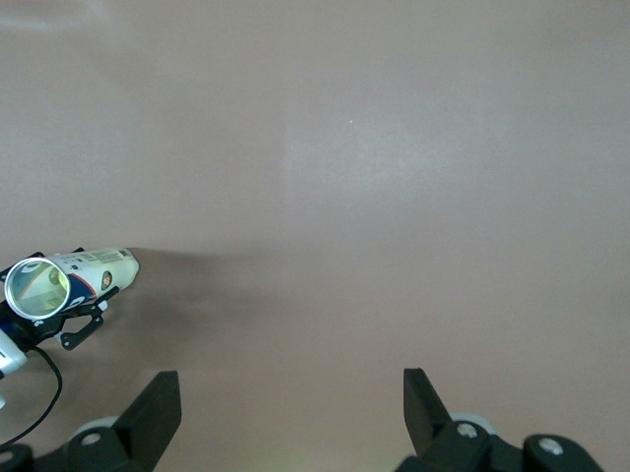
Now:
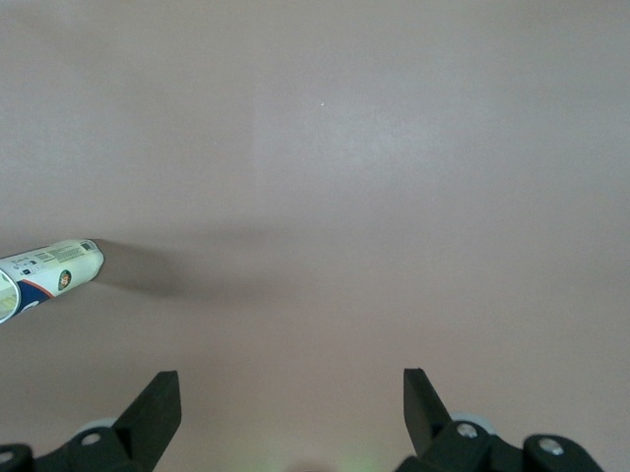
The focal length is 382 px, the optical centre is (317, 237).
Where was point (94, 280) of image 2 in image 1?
[129, 288]
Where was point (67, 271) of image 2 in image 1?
[108, 272]
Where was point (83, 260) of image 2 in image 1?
[121, 264]
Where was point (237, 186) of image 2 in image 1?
[268, 199]
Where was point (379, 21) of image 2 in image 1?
[406, 44]
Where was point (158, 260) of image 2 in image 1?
[190, 269]
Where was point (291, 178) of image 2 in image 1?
[320, 192]
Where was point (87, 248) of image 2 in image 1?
[124, 254]
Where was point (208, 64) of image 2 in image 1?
[243, 83]
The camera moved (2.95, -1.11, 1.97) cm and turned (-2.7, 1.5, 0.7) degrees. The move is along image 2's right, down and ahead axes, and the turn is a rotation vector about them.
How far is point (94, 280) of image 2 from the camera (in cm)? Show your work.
Same point in image 1: (129, 288)
Lens distortion: small
Corrected for the turn = (129, 288) rotated by (2.7, -1.5, -0.7) degrees = (118, 273)
Parallax in x = 118 - 94 = 24 px
Pixels from centre = 118 - 317 = -199 px
Depth = (focal length * move right - pixels from centre * move ahead) / parallax = (382 * 2.95 - (-199) * 1.97) / 24 = (1126.9 - (-392.03)) / 24 = 1518.93 / 24 = 63.3 cm
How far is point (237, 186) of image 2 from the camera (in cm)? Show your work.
Same point in image 1: (268, 199)
Lens distortion: small
Corrected for the turn = (268, 199) rotated by (2.7, -1.5, -0.7) degrees = (257, 181)
Parallax in x = 257 - 237 = 20 px
Pixels from centre = 257 - 317 = -60 px
Depth = (focal length * move right - pixels from centre * move ahead) / parallax = (382 * 2.95 - (-60) * 1.97) / 20 = (1126.9 - (-118.2)) / 20 = 1245.1 / 20 = 62.3 cm
